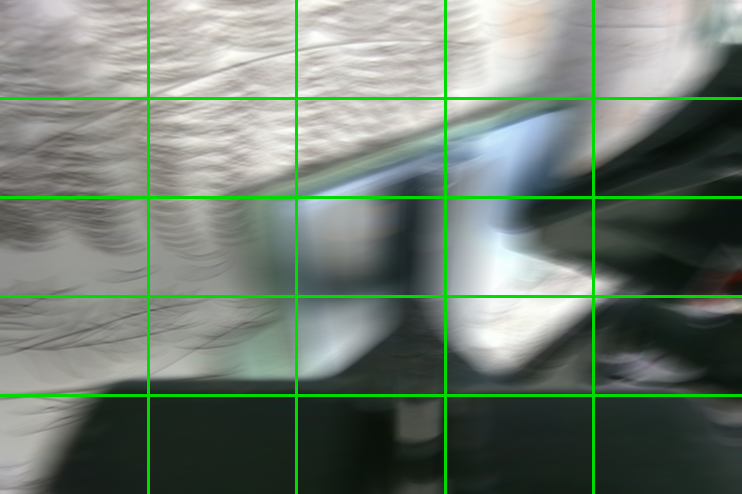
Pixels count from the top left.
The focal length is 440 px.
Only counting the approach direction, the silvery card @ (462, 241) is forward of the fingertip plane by 33 mm.
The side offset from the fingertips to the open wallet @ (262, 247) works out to 42 mm left.
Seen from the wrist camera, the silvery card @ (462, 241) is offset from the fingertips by 17 mm right.
